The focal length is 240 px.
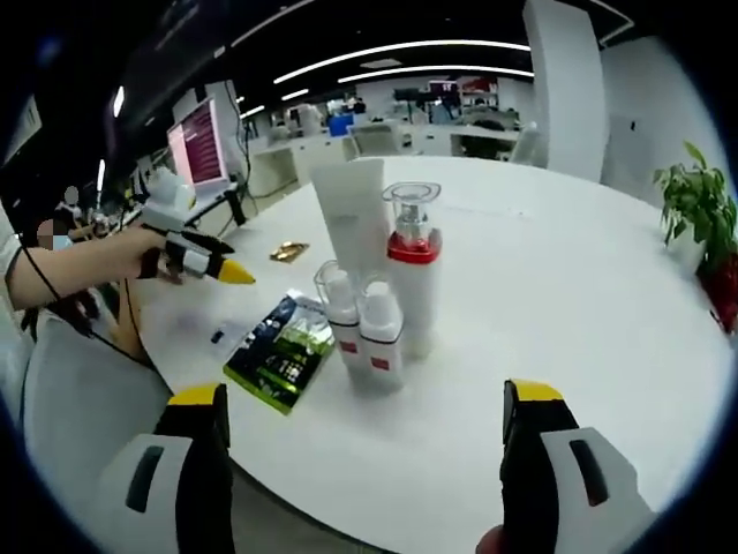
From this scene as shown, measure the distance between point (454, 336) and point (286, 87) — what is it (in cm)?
605.8

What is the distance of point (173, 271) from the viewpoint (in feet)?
0.874

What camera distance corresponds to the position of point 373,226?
0.188m

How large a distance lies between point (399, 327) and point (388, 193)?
9.5 cm

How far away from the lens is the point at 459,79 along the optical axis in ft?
11.504

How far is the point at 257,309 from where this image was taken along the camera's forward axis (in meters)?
0.342

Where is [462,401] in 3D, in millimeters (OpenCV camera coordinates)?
(92, 114, 195)

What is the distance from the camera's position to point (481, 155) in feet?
8.140

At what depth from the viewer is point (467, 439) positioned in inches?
6.47

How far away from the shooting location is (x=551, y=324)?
0.233 metres

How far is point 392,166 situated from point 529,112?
4914 millimetres

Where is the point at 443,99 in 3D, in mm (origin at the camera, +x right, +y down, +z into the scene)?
(1116, -2533, 2660)

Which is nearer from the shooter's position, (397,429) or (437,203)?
(397,429)

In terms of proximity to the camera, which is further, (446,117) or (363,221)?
(446,117)

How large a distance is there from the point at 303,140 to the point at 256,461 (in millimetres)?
3383

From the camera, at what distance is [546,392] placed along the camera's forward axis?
7.4cm

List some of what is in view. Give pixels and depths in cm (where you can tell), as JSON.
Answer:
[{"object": "potted plant", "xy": [699, 207]}, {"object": "white round table", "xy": [554, 289], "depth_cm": 27.6}, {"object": "tall white tube", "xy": [356, 219], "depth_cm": 18.9}, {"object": "red band", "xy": [413, 249]}]

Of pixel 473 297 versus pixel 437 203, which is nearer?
pixel 473 297
